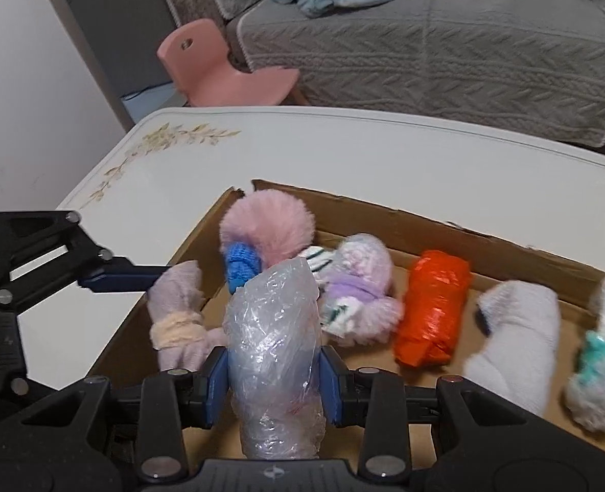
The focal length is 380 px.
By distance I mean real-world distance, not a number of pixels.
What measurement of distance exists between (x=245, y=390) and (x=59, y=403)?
0.06 m

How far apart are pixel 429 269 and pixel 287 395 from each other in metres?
0.11

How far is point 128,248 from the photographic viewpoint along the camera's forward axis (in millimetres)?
297

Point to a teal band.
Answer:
(597,355)

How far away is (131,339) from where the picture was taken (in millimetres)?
197

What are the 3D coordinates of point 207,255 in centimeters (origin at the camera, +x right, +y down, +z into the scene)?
(-6.0, 0.6, 23.6)

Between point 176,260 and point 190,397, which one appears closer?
point 190,397

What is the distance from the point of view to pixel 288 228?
0.22m

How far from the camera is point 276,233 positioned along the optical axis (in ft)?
0.71

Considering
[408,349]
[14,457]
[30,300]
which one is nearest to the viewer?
[14,457]

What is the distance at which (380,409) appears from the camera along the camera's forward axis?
3.03 inches

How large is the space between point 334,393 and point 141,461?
2.36 inches

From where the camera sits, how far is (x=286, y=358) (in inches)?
4.75

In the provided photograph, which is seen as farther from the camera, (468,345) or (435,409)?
(468,345)

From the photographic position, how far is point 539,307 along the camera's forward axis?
0.520ft

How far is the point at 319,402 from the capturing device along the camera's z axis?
124 mm

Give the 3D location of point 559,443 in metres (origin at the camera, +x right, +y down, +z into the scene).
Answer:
(0.052, 0.037, 0.054)

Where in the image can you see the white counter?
(327, 144)

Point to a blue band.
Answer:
(242, 265)

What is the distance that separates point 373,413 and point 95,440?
61 mm
